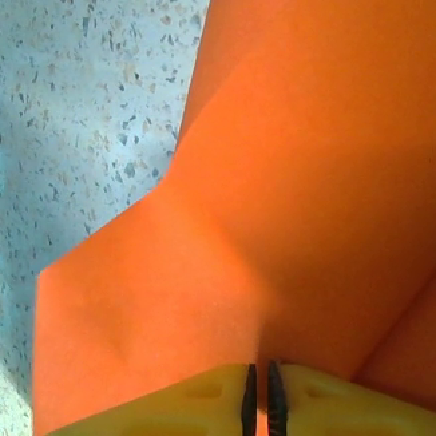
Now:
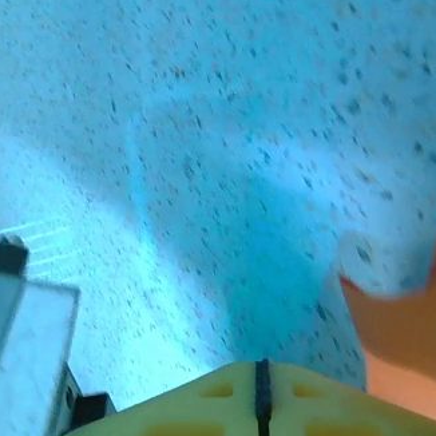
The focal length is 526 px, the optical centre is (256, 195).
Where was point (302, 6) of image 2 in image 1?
[96, 56]
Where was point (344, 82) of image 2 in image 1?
[124, 142]
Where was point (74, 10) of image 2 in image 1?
out of view
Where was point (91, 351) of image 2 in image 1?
out of view
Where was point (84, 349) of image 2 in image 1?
out of view
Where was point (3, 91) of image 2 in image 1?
out of view
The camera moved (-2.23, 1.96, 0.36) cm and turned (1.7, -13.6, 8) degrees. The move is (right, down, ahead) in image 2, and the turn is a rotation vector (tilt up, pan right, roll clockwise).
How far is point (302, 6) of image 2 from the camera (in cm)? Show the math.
Match in image 1: (96, 56)
Lens distortion: small
With the camera's turn undone = (96, 56) rotated by (-1.7, 13.6, -8) degrees = (210, 92)
Parallax in x = 210 - 302 = -92 px
Pixels from centre = 210 - 256 = -46 px
Depth = (focal length * move right - pixels from centre * move ahead) / parallax = (526 * (-2.23) - (-46) * 0.36) / (-92) = (-1172.98 - (-16.56)) / (-92) = -1156.42 / (-92) = 12.6 cm
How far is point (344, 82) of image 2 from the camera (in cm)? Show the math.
Match in image 1: (124, 142)
Lens distortion: small
With the camera's turn undone = (124, 142) rotated by (-1.7, 13.6, -8) degrees = (247, 169)
Parallax in x = 247 - 344 = -97 px
Pixels from centre = 247 - 256 = -9 px
Depth = (focal length * move right - pixels from centre * move ahead) / parallax = (526 * (-2.23) - (-9) * 0.36) / (-97) = (-1172.98 - (-3.24)) / (-97) = -1169.74 / (-97) = 12.1 cm
